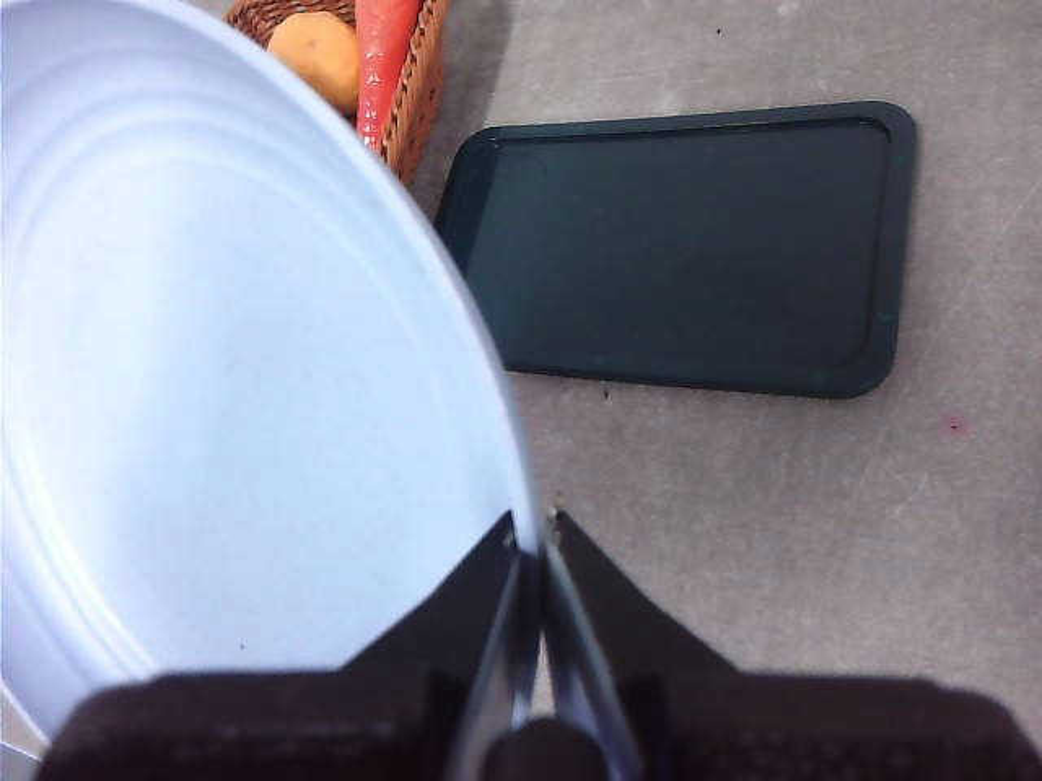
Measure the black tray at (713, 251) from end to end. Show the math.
Actual size: about 26.9 cm
Opposite edges: (438, 217), (903, 253)
Apparent size = sqrt((903 - 438)^2 + (253 - 217)^2) = 466 px
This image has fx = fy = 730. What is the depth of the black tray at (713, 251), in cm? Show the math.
Depth = focal length * actual size / apparent size = 730 * 26.9 / 466 = 42.1 cm
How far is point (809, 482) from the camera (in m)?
0.336
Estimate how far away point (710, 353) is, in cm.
37.3
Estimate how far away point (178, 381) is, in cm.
17.7
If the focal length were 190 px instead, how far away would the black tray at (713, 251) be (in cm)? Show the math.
Depth = focal length * actual size / apparent size = 190 * 26.9 / 466 = 11.0 cm
